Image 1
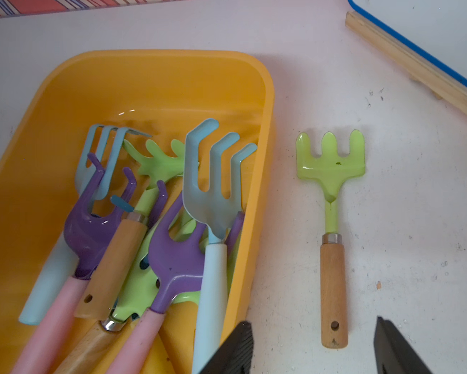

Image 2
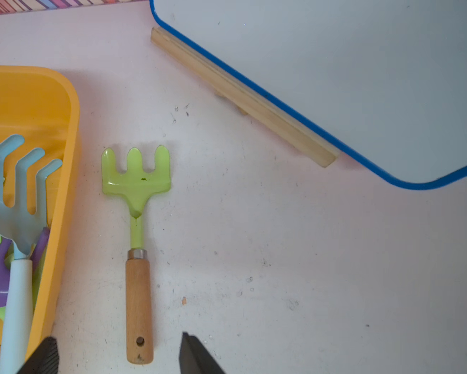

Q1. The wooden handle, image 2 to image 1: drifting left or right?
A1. right

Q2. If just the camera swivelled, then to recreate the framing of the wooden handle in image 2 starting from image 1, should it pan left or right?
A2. right

